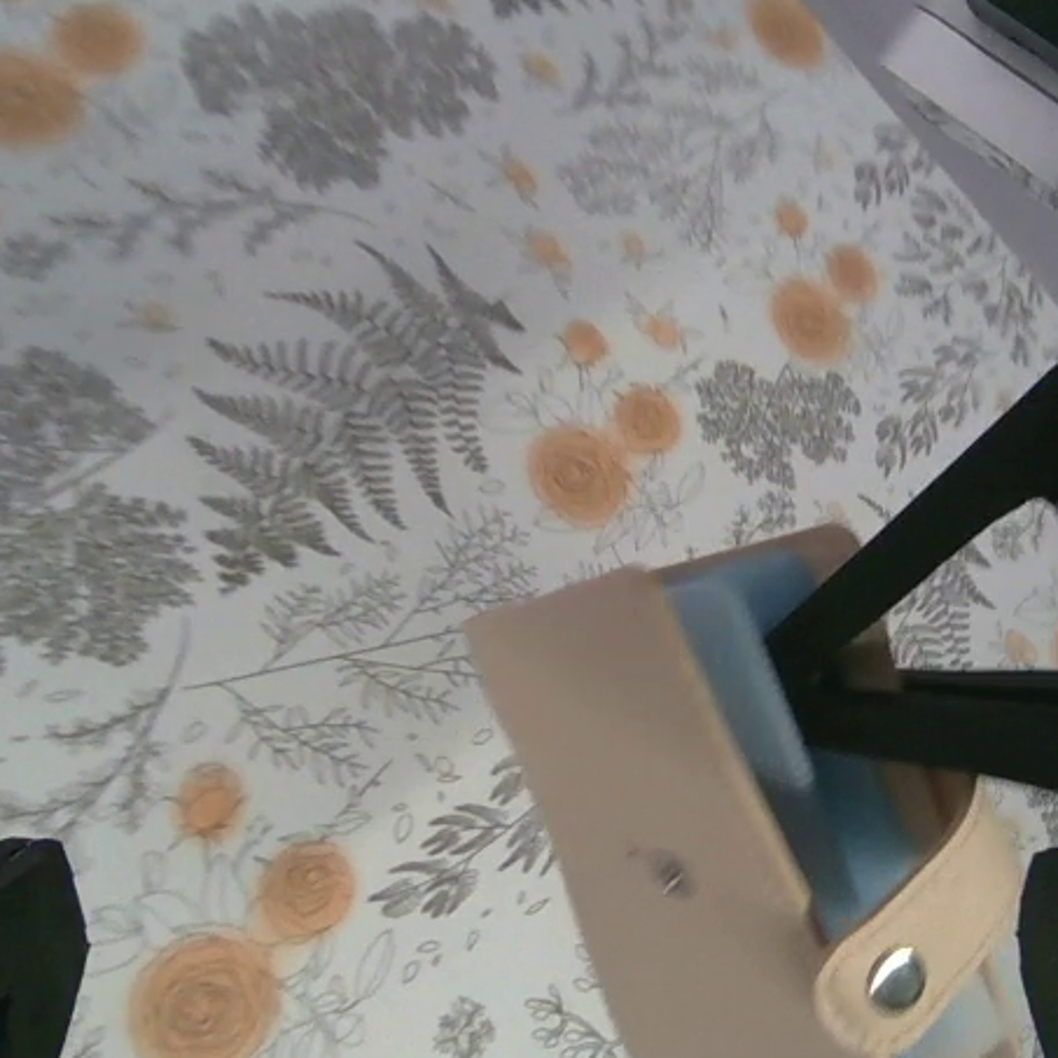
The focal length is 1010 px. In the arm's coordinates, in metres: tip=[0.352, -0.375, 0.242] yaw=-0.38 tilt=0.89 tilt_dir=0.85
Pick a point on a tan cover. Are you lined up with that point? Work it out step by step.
Tan cover: pixel (739, 1005)
Where the gripper would land if lowered vertically: (261, 924)
Gap right in the image ~ 0.062 m
Gap up in the image ~ -0.015 m
Image right, in the arm's axes = (cos(yaw), sin(yaw)) = (cos(-0.38), sin(-0.38)) = (0.929, -0.371)
Image up, in the arm's axes = (-sin(yaw), cos(yaw)) = (0.371, 0.929)
Move = gap right * image right + gap up * image up = 0.062 * (0.929, -0.371) + (-0.015) * (0.371, 0.929) = (0.052, -0.037) m
New position = tip + move = (0.352, -0.375) + (0.052, -0.037) = (0.404, -0.412) m
Length of the move = sqrt(0.052**2 + (-0.037)**2) = 0.064 m
Lined up (within 0.02 m)? 0.064 >= 0.02, so no
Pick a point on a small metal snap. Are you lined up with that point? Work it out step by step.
Small metal snap: pixel (898, 977)
Where the gripper would land if lowered vertically: (261, 924)
Gap right in the image ~ 0.073 m
Gap up in the image ~ -0.011 m
Image right, in the arm's axes = (cos(yaw), sin(yaw)) = (cos(-0.38), sin(-0.38)) = (0.929, -0.371)
Image up, in the arm's axes = (-sin(yaw), cos(yaw)) = (0.371, 0.929)
Move = gap right * image right + gap up * image up = 0.073 * (0.929, -0.371) + (-0.011) * (0.371, 0.929) = (0.064, -0.037) m
New position = tip + move = (0.352, -0.375) + (0.064, -0.037) = (0.416, -0.412) m
Length of the move = sqrt(0.064**2 + (-0.037)**2) = 0.074 m
Lined up (within 0.02 m)? 0.074 >= 0.02, so no
